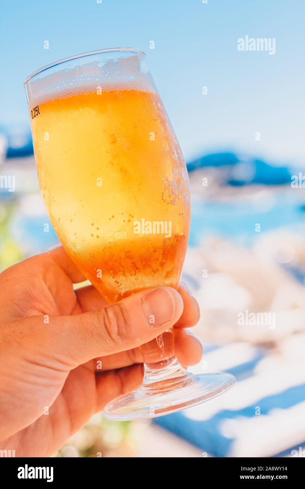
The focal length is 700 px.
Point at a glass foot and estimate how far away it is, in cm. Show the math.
Location: (168, 396)
Edge pixels: (104, 412), (234, 378)
Apparent size = √((234 − 104)² + (412 − 378)²) = 134 px
True size ≈ 6.6 cm
Distance = focal length × true size / apparent size = 700 × 6.6 / 134 = 34.5 cm
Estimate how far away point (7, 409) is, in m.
0.347
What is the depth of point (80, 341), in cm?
33.6
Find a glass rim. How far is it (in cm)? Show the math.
Location: (81, 56)
Edge pixels: (25, 78), (143, 51)
Apparent size = √((143 − 25)² + (78 − 51)²) = 121 px
True size ≈ 5.8 cm
Distance = focal length × true size / apparent size = 700 × 5.8 / 121 = 33.6 cm
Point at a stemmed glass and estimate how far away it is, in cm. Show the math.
Location: (118, 200)
Edge pixels: (80, 56), (171, 412)
Apparent size = √((171 − 80)² + (412 − 56)²) = 367 px
True size ≈ 17.2 cm
Distance = focal length × true size / apparent size = 700 × 17.2 / 367 = 32.8 cm
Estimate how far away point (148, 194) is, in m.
0.319
